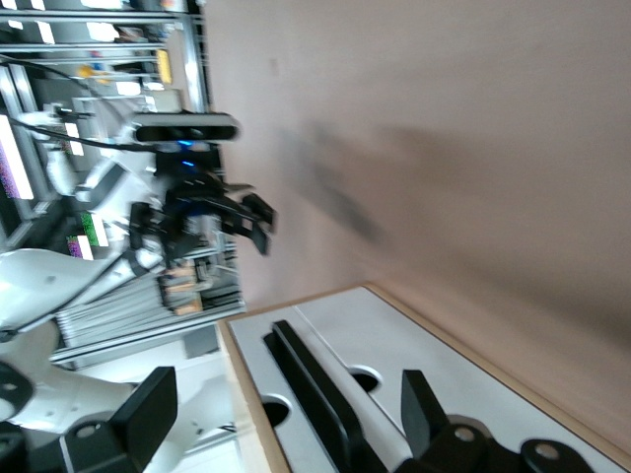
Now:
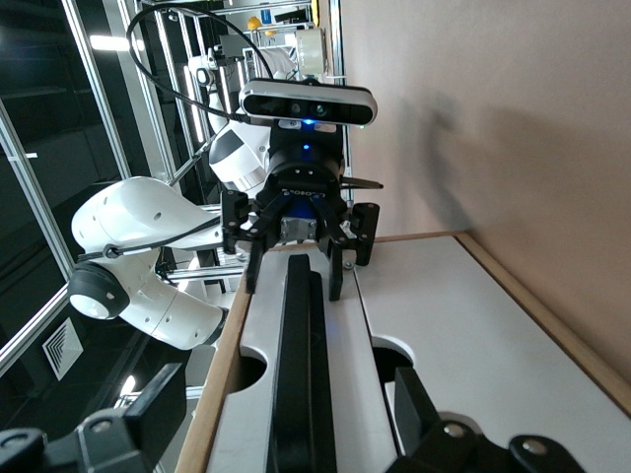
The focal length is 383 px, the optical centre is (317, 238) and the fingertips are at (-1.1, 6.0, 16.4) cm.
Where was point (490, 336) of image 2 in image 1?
[415, 351]
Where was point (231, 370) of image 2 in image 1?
[264, 412]
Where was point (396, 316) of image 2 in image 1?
[356, 351]
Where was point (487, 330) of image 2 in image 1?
[412, 348]
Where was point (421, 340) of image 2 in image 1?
[379, 364]
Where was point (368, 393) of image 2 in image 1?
[365, 403]
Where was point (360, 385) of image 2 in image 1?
[358, 401]
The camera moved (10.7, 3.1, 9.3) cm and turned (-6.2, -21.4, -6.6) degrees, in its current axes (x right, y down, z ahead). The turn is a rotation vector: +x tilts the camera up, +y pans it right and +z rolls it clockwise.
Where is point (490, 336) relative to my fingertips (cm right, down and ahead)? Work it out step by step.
In image 1: (415, 351)
Lens distortion: small
Corrected for the turn = (415, 351) rotated by (6.2, 21.4, 6.6) degrees = (571, 344)
Disparity in x = 571 − 490 = 81 px
Pixels from centre = 571 − 317 = 254 px
Depth = (focal length × move right − pixels from centre × move ahead) ÷ disparity = (383 × 10.7 − 254 × 9.3) ÷ 81 = (4098.1 − 2362.2) ÷ 81 = 1735.9 ÷ 81 = 21.4 cm
Right of the camera = (x − centre x) × depth ÷ focal length = (490 − 317) × 21.4 ÷ 383 = 9.7 cm
Down from the camera = (y − centre y) × depth ÷ focal length = (336 − 238) × 21.4 ÷ 383 = 5.5 cm
From the fingertips = (right, down, depth) − fingertips = (9.7, 5.5, 21.4) − (-1.1, 6.0, 16.4) = (10.8, -0.5, 5.0) cm
Is that point where the fingertips would close? no
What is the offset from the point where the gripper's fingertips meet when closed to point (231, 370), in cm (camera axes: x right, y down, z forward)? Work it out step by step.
In image 1: (264, 412)
Lens distortion: small
Corrected for the turn = (264, 412) rotated by (6.2, 21.4, 6.6) degrees = (391, 367)
Disparity in x = 391 − 231 = 160 px
Pixels from centre = 391 − 317 = 74 px
Depth = (focal length × move right − pixels from centre × move ahead) ÷ disparity = (383 × 10.7 − 74 × 9.3) ÷ 160 = (4098.1 − 688.2) ÷ 160 = 3409.9 ÷ 160 = 21.3 cm
Right of the camera = (x − centre x) × depth ÷ focal length = (231 − 317) × 21.3 ÷ 383 = -4.8 cm
Down from the camera = (y − centre y) × depth ÷ focal length = (370 − 238) × 21.3 ÷ 383 = 7.3 cm
From the fingertips = (right, down, depth) − fingertips = (-4.8, 7.3, 21.3) − (-1.1, 6.0, 16.4) = (-3.7, 1.3, 4.9) cm
Is that point where the fingertips would close? no
